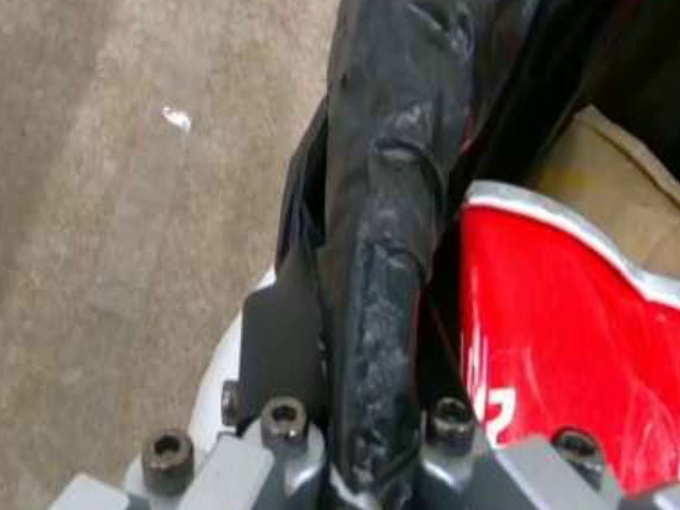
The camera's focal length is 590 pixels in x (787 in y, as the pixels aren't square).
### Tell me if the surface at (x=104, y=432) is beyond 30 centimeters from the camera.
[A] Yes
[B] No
A

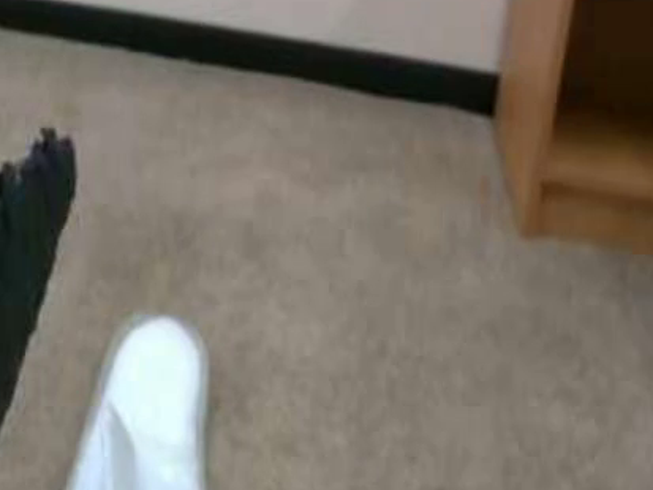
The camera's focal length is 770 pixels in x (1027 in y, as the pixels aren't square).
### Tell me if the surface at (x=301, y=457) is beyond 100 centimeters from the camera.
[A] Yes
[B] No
B

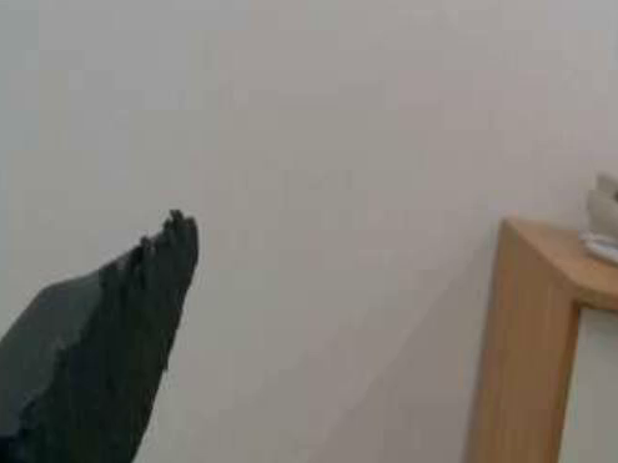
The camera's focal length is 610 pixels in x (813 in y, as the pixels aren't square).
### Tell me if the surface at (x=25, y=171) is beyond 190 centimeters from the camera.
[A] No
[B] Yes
A

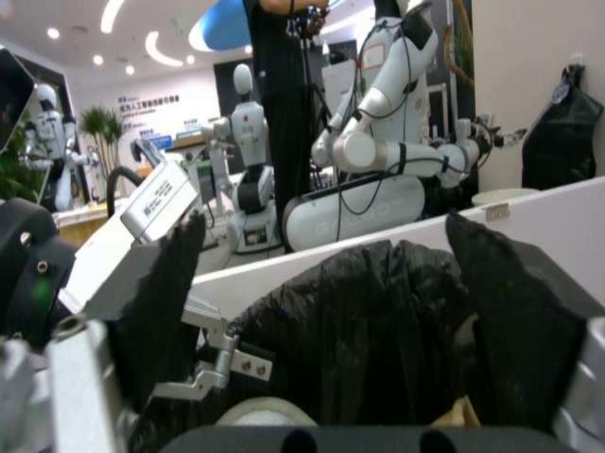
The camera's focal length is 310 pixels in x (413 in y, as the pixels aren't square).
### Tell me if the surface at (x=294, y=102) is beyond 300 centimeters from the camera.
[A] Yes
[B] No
B

